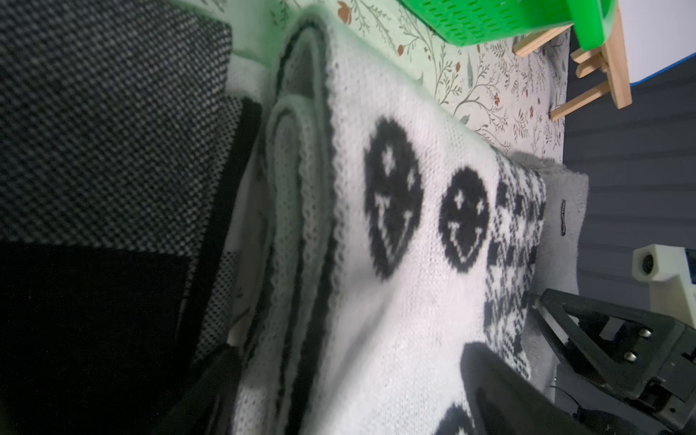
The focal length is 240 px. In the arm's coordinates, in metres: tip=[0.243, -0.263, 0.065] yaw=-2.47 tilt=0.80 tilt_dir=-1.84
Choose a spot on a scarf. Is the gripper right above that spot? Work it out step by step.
Scarf: at (376, 301)
Going straight down, the gripper lands at: (347, 354)
Offset right in the image ≈ 0.015 m
Offset up in the image ≈ 0.016 m
Image right, in the arm's axes = (cos(yaw), sin(yaw)) = (cos(-2.47), sin(-2.47)) = (-0.783, -0.622)
Image up, in the arm's axes = (-sin(yaw), cos(yaw)) = (0.622, -0.783)
Move = offset right × image right + offset up × image up = 0.015 × (-0.783, -0.622) + 0.016 × (0.622, -0.783) = (-0.002, -0.022) m
Target = tip + move = (0.243, -0.263) + (-0.002, -0.022) = (0.241, -0.285) m
Length of the move = √((-0.002)² + (-0.022)²) = 0.022 m
Lined up (within 0.02 m)? 0.022 ≥ 0.02, so no
